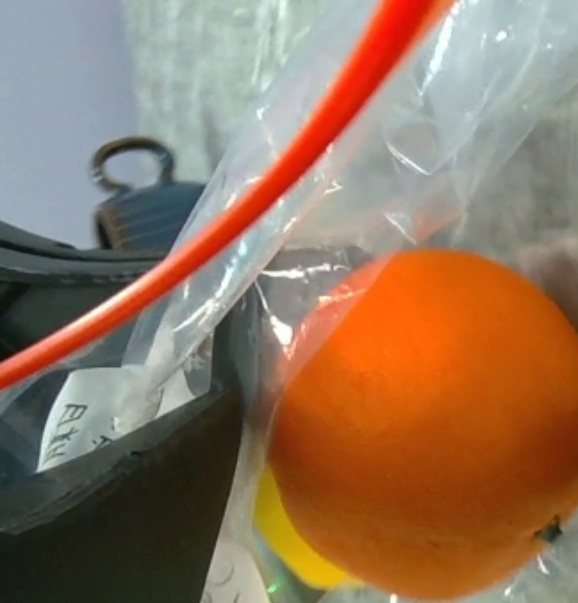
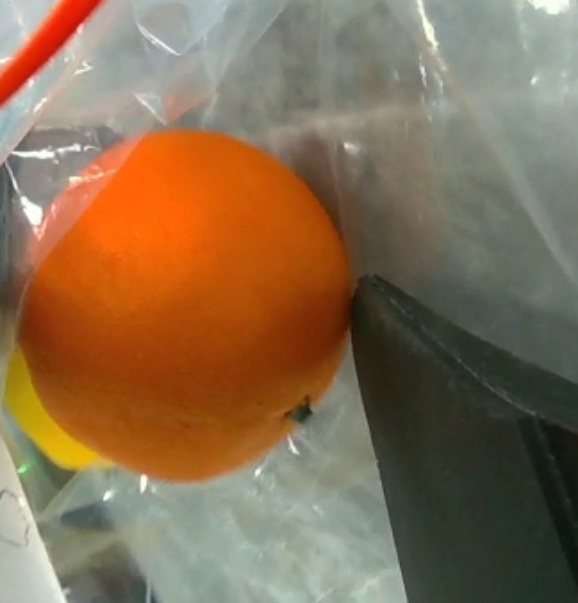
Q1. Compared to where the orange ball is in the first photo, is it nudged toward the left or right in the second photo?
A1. left

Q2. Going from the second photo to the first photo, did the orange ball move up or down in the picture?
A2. down

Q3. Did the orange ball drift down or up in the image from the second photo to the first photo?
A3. down

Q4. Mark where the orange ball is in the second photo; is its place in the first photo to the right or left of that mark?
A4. right

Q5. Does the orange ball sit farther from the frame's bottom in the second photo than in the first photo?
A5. yes

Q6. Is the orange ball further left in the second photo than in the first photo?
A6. yes

